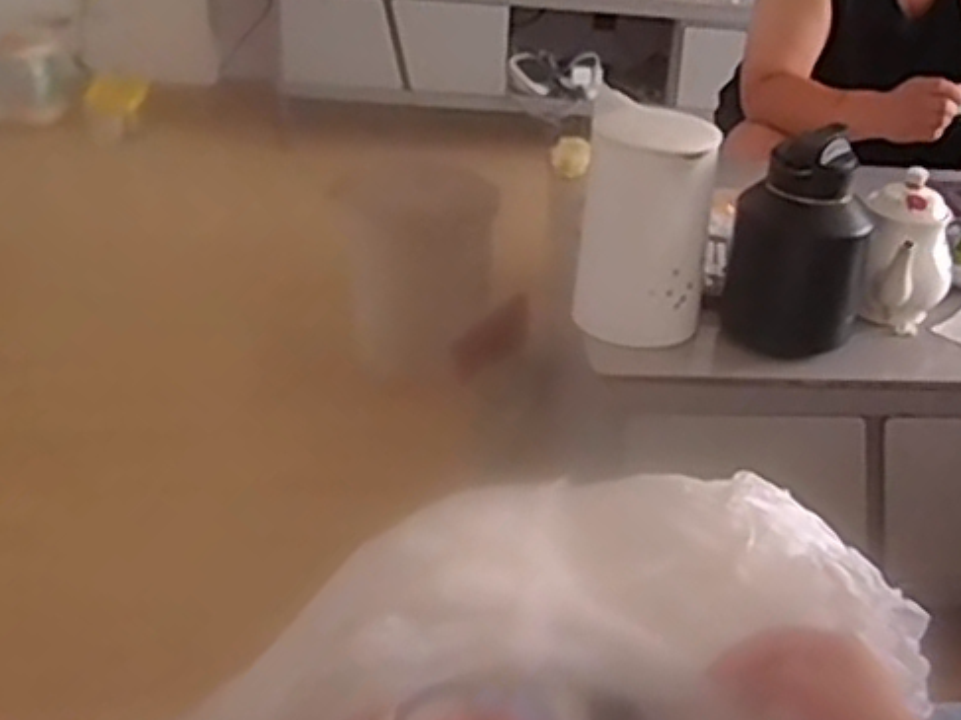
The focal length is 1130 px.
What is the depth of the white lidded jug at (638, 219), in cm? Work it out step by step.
Opposite edges: (658, 106), (629, 351)
Physical span ≈ 27.2 cm
Span in the image = √((658 - 629)² + (351 - 106)²) = 247 px
Distance from the camera = focal length × physical span / span in the image = 1130 × 27.2 / 247 = 124.4 cm
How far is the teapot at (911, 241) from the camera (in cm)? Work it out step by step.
Opposite edges: (912, 167), (905, 334)
Physical span ≈ 19.3 cm
Span in the image = √((912 - 905)² + (334 - 167)²) = 167 px
Distance from the camera = focal length × physical span / span in the image = 1130 × 19.3 / 167 = 130.6 cm
